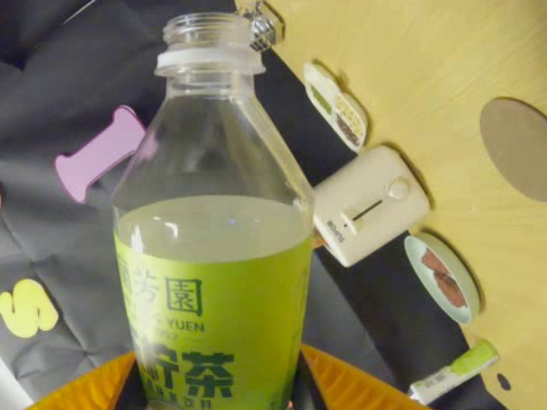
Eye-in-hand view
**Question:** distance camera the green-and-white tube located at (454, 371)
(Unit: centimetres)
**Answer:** ~51cm.

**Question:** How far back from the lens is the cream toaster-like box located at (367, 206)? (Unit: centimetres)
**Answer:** ~47cm.

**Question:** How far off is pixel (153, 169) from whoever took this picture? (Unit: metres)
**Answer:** ~0.09m.

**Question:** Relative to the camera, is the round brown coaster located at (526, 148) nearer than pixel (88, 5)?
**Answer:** Yes.

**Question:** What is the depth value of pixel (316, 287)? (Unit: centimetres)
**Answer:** ~77cm.

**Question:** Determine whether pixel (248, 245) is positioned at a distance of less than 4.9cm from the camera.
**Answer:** No.

